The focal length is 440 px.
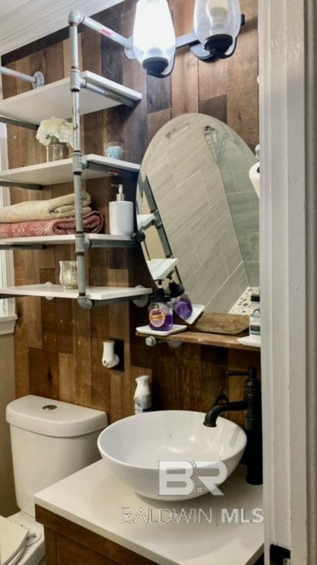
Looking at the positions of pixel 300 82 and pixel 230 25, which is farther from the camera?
pixel 230 25

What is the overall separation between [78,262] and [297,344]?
0.90 meters

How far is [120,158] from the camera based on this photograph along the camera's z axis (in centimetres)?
157

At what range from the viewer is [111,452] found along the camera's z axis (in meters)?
1.24

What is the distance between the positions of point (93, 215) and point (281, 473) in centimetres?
116

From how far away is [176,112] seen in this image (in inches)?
57.3

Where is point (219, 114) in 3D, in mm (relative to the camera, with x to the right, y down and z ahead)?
(187, -512, 1358)

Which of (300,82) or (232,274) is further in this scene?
(232,274)

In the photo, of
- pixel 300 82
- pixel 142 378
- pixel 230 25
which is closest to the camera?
pixel 300 82

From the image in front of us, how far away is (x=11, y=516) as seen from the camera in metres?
1.75

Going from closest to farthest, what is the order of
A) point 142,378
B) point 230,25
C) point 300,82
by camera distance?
point 300,82 < point 230,25 < point 142,378

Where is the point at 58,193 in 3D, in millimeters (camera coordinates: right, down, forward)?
(-409, -364, 1821)

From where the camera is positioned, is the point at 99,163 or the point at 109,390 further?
the point at 109,390

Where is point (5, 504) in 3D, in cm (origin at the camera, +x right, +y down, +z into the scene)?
(-66, 96, 192)

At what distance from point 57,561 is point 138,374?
0.62 m

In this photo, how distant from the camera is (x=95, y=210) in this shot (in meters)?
1.69

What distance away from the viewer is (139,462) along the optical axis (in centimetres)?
128

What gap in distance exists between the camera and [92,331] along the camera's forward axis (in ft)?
5.73

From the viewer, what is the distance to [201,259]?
1442 mm

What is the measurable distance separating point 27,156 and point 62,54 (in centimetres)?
43

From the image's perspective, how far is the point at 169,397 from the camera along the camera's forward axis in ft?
5.05

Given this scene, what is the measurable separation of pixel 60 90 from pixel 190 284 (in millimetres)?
786

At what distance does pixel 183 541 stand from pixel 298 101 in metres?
0.96
